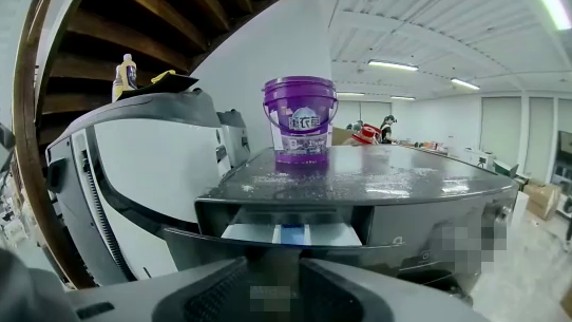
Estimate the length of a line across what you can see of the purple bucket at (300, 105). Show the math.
True size ≈ 13.6 cm
Opposite edges: (269, 119), (331, 119)
Size in the image = 331 − 269 = 62 px
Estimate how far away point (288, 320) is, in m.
0.130
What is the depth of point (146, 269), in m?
0.388
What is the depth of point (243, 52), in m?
1.302
